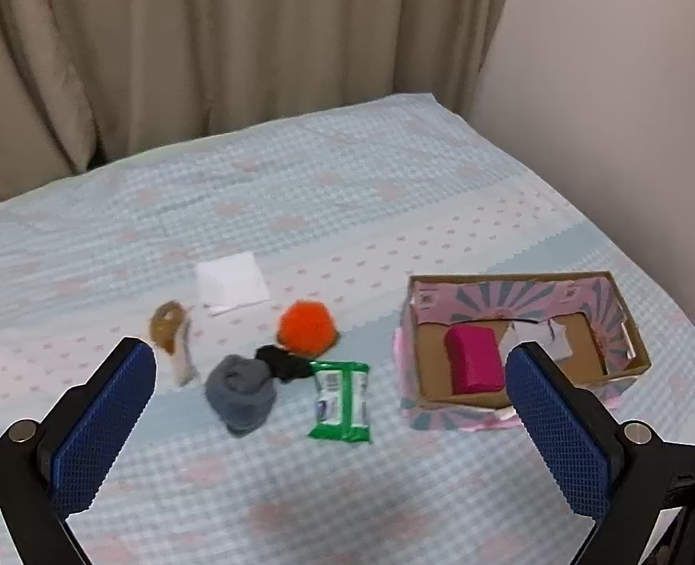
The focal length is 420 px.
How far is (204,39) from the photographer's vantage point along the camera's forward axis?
2.486 ft

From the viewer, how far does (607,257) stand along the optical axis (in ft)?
2.309

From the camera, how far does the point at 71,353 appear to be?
0.517 m

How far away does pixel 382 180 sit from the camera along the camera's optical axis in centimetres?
80.9

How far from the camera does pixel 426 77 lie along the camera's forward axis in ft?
3.517

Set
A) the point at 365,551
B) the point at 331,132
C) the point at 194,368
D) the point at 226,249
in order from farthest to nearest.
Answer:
1. the point at 331,132
2. the point at 226,249
3. the point at 194,368
4. the point at 365,551

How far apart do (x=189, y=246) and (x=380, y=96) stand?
0.673m

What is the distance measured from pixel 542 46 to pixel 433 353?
2.646 feet

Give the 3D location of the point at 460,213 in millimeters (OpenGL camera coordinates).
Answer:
(215, 128, -769)

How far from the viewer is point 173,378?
516mm

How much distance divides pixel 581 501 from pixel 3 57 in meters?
0.999

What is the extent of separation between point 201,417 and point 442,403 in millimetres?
290

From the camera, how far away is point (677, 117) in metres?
0.595

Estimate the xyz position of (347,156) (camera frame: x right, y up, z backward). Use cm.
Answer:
(0.1, 26.1, -84.4)

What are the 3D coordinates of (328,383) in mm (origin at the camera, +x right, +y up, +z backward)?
(-24, -130, -529)

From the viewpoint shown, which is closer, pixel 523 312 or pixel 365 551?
pixel 365 551

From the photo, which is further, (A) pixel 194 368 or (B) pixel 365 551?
(A) pixel 194 368

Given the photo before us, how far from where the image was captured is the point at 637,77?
642 mm

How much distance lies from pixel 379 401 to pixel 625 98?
790 millimetres

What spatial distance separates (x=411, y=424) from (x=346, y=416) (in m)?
0.080

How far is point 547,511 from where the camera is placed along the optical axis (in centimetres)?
40.0

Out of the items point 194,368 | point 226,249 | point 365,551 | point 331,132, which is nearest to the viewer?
point 365,551
